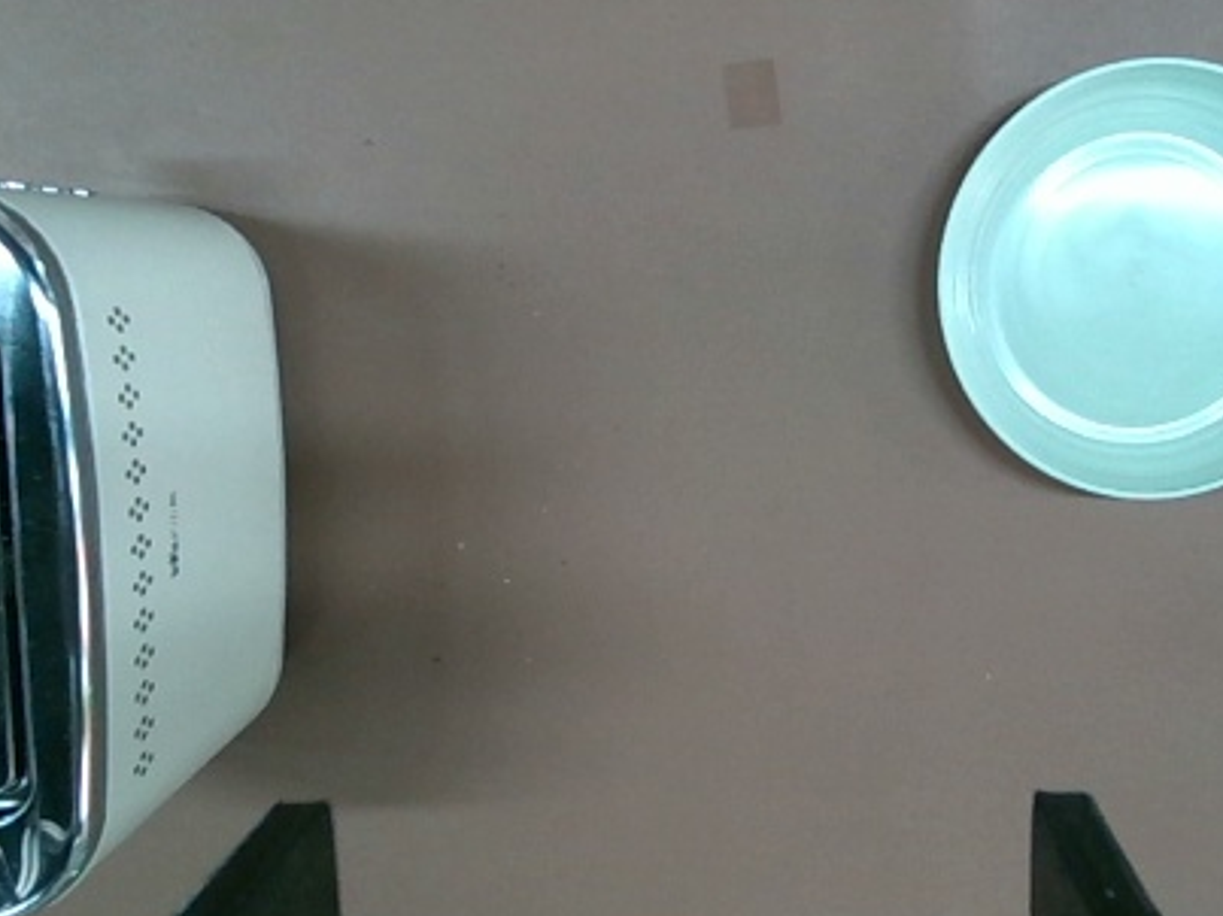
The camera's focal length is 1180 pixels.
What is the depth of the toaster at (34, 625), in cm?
39.2
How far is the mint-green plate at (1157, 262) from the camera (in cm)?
53.6
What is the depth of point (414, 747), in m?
0.566
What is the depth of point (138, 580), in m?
0.402
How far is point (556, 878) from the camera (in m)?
0.574
